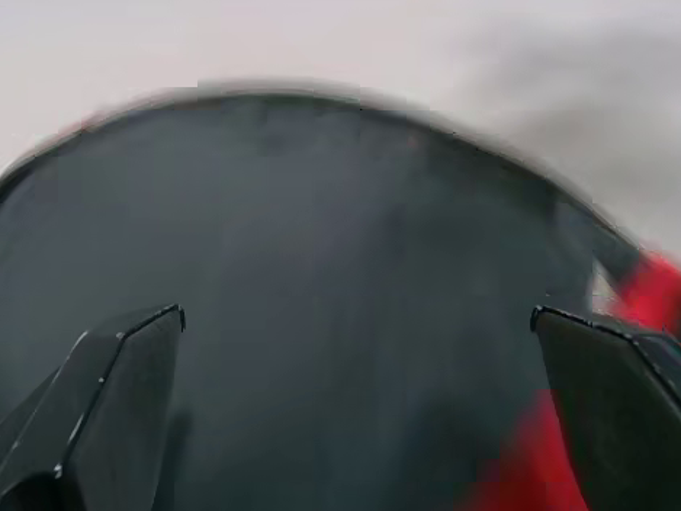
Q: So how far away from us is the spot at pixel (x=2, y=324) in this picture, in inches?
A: 5.0
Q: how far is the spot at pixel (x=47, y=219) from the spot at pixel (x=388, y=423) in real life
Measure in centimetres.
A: 11.2
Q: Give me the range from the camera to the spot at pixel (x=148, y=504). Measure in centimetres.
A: 7.7
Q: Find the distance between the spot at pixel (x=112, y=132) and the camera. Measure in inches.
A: 8.1
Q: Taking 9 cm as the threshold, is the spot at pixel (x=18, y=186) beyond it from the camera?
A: yes
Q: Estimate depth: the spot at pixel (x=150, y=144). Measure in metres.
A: 0.205
